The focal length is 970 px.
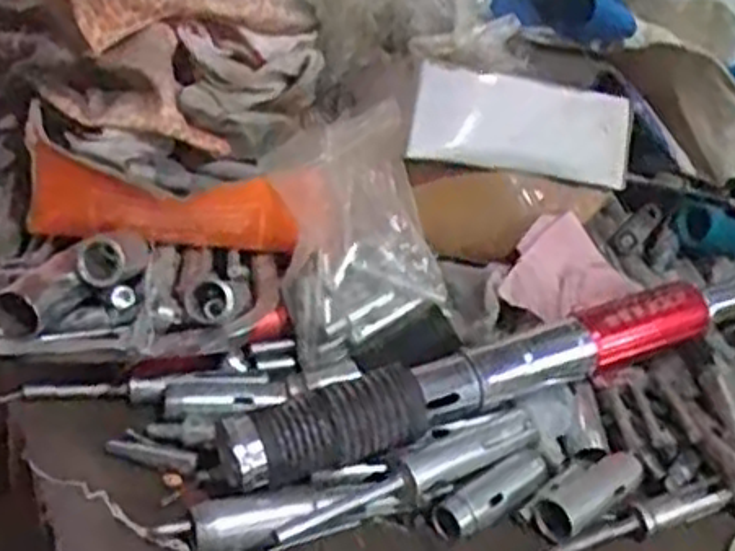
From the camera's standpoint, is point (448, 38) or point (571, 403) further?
point (448, 38)

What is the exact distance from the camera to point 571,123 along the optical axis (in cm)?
64.2

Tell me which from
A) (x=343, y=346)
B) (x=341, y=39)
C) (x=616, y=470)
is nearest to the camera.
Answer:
(x=616, y=470)

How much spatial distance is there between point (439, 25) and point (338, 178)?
142 mm

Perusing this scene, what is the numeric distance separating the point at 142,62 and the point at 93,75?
39 millimetres

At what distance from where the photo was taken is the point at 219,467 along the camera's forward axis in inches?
20.50

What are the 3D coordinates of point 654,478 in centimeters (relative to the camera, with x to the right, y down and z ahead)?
(15.7, 11.1, 52.5)

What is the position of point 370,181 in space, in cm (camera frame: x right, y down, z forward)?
(0.2, -5.7, 59.0)

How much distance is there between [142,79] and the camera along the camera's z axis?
21.63 inches

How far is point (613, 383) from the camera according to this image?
0.572 m

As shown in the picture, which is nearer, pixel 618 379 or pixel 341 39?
pixel 618 379

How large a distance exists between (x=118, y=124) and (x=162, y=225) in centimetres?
6.2

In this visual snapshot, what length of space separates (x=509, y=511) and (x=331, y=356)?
0.478ft

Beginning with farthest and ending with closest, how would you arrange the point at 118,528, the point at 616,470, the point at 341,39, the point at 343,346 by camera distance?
the point at 341,39 → the point at 343,346 → the point at 616,470 → the point at 118,528

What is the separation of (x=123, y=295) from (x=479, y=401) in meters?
0.207

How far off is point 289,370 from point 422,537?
0.148 m

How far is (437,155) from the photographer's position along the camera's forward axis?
2.041ft

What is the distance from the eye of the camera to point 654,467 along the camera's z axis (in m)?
0.532

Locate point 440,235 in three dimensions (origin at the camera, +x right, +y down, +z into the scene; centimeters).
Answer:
(4.8, -2.6, 63.4)

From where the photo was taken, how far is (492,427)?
20.87 inches

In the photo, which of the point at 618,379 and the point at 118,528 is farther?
the point at 618,379

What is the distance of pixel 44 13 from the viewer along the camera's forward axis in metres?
0.584

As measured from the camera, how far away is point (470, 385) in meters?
0.525
